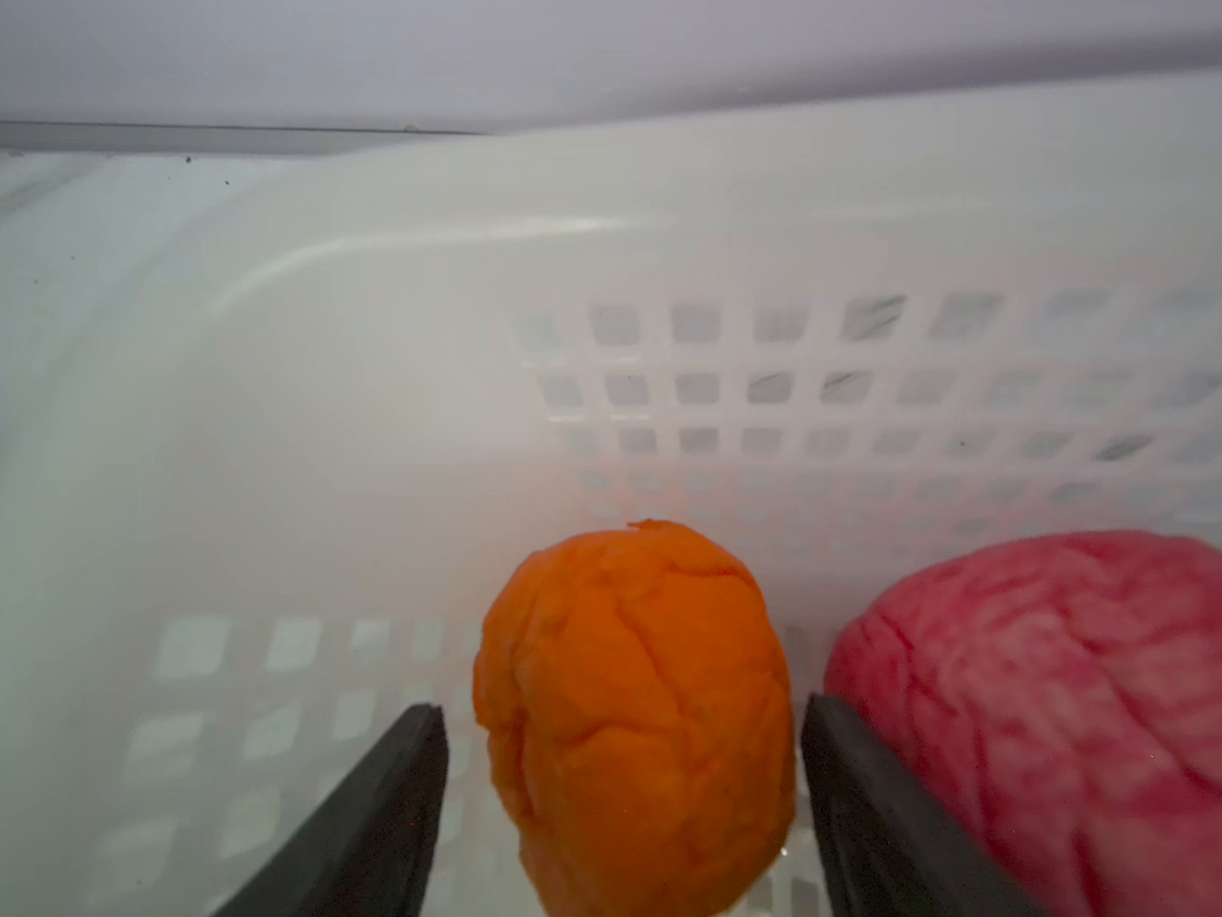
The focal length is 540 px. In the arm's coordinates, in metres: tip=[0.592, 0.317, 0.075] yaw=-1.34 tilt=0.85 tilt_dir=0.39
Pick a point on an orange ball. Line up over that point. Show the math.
Orange ball: pixel (632, 682)
Going straight down, the gripper lands at: (615, 726)
Offset right in the image ≈ 0.006 m
Offset up in the image ≈ 0.008 m
Image right, in the arm's axes = (cos(yaw), sin(yaw)) = (cos(-1.34), sin(-1.34)) = (0.229, -0.973)
Image up, in the arm's axes = (-sin(yaw), cos(yaw)) = (0.973, 0.229)
Move = offset right · image right + offset up · image up = 0.006 · (0.229, -0.973) + 0.008 · (0.973, 0.229) = (0.009, -0.004) m
Target = tip + move = (0.592, 0.317) + (0.009, -0.004) = (0.601, 0.313) m
Length of the move = √(0.009² + (-0.004)²) = 0.010 m
Already lined up (within 0.02 m)? 0.010 < 0.02, so yes
